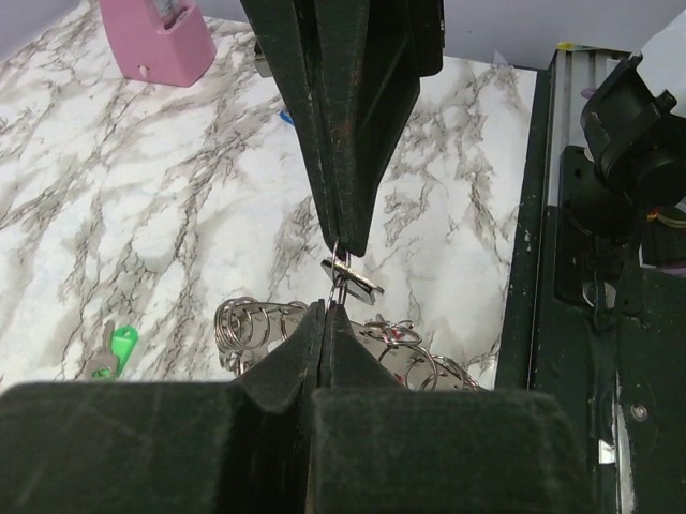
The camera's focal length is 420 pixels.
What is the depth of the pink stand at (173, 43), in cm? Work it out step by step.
Real span ≈ 12.4 cm
Edges: (110, 43), (212, 43)
Span in pixels = 212 - 110 = 102 px
Distance from the camera = focal length * real span / span in pixels = 420 * 12.4 / 102 = 51.1 cm
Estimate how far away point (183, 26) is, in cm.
51.0
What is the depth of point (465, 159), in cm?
46.3
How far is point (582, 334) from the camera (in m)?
0.348
